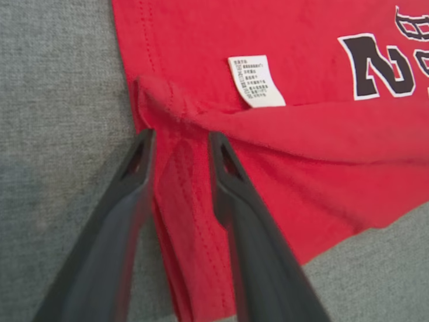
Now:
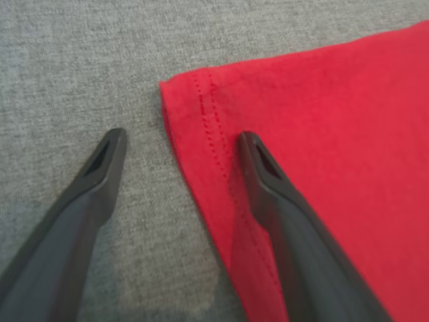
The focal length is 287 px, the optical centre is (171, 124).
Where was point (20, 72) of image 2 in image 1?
[1, 30]
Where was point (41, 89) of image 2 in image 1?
[18, 48]
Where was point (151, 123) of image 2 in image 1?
[116, 93]
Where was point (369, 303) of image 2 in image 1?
on the gripper
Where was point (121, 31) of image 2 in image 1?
[98, 9]
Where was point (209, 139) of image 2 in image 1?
moved
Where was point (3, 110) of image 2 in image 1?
out of view
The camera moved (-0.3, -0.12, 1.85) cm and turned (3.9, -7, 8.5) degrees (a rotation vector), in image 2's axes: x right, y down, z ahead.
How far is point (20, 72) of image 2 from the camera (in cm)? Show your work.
Same point in image 1: (1, 30)
Lens distortion: small
With the camera's turn undone = (1, 30) rotated by (-3.9, 7, -8.5) degrees = (38, 78)
Parallax in x = 38 - 20 = 18 px
Pixels from centre = 38 - 171 = -133 px
Depth = (focal length × move right - pixels from centre × move ahead) / parallax = (287 × (-0.3) - (-133) × 1.85) / 18 = (-86.1 - (-246.05)) / 18 = 159.95 / 18 = 8.9 cm
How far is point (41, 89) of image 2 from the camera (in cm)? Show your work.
Same point in image 1: (18, 48)
Lens distortion: small
With the camera's turn undone = (18, 48) rotated by (-3.9, 7, -8.5) degrees = (55, 91)
Parallax in x = 55 - 41 = 14 px
Pixels from centre = 55 - 171 = -116 px
Depth = (focal length × move right - pixels from centre × move ahead) / parallax = (287 × (-0.3) - (-116) × 1.85) / 14 = (-86.1 - (-214.6)) / 14 = 128.5 / 14 = 9.2 cm
